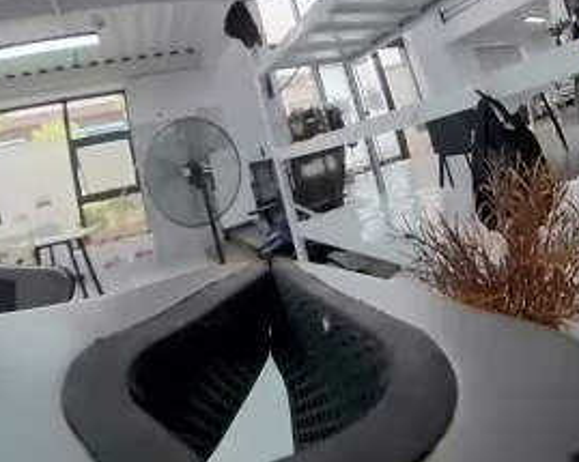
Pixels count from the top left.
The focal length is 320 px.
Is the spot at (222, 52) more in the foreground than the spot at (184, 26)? No.
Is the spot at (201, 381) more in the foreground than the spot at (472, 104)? Yes.
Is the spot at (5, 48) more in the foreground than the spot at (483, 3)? Yes.
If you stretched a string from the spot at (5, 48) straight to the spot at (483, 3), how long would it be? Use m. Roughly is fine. 6.8
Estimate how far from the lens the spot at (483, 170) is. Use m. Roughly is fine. 0.5
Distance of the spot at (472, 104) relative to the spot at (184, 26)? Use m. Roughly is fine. 3.9
